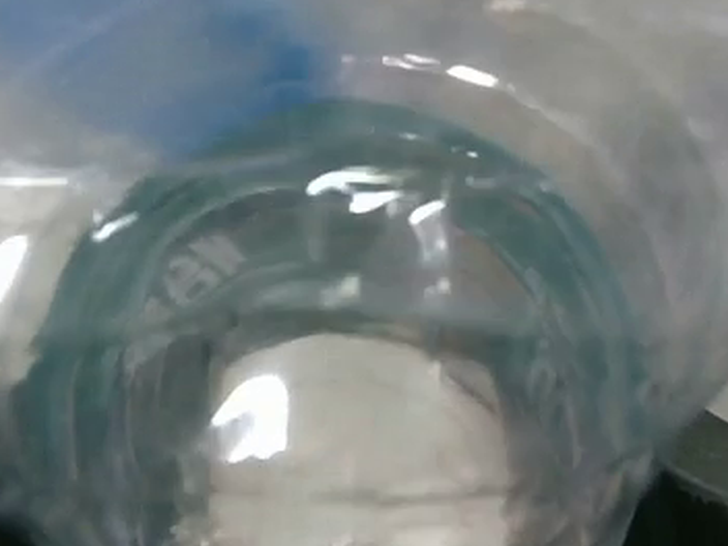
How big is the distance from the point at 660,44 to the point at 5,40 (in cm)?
23.7

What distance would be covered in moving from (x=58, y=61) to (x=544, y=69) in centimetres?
17.6

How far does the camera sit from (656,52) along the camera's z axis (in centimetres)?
23.6

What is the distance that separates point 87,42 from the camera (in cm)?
29.3

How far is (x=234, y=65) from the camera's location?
0.881 ft

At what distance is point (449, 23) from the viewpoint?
0.846 ft

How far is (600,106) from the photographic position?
0.24 meters

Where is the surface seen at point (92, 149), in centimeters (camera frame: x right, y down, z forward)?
(-9.5, -4.3, 28.5)

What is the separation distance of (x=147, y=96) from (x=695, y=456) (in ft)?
0.78

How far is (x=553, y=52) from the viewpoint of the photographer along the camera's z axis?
0.25 m

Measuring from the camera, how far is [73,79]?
29.2cm

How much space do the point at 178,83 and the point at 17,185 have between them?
0.244 ft

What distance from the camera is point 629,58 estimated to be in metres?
0.24

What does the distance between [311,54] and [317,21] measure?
13mm

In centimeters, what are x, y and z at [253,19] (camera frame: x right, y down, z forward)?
(-3.8, -8.7, 27.3)

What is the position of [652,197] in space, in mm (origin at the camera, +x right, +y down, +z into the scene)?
(84, -22, 230)

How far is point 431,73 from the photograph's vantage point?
255mm

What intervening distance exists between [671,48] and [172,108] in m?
0.16
